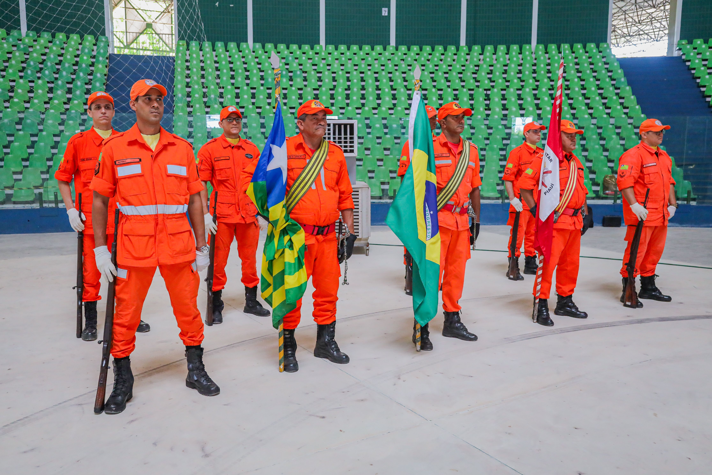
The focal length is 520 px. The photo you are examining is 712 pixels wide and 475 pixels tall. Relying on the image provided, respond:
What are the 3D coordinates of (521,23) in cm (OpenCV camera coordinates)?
(562, -727, 1762)

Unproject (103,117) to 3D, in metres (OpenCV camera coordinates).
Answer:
(-1.93, -0.92, 3.96)

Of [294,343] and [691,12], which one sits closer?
[294,343]

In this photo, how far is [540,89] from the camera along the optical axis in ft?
49.2

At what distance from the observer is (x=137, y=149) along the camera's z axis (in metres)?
2.75

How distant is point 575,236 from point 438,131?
718cm

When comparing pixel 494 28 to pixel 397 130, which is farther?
pixel 494 28

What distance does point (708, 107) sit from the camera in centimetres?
1473

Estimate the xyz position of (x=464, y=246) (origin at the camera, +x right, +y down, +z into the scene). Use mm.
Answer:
(819, 69, 3920)

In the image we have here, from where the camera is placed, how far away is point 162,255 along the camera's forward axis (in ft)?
9.02

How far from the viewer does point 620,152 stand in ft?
36.3

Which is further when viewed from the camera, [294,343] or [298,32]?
[298,32]

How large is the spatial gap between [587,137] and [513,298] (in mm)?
7538

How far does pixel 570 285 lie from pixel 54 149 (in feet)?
30.7

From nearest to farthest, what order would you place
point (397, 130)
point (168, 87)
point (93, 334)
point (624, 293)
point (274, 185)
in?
point (274, 185) → point (93, 334) → point (624, 293) → point (397, 130) → point (168, 87)

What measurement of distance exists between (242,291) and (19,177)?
258 inches

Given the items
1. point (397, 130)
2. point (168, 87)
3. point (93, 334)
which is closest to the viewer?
point (93, 334)

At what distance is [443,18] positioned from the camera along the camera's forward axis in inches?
699

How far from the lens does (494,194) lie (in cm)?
1097

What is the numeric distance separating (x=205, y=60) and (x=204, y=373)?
14.4m

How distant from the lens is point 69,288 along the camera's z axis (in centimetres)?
552

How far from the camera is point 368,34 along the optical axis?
17812 mm

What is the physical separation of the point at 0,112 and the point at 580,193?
10.7 meters
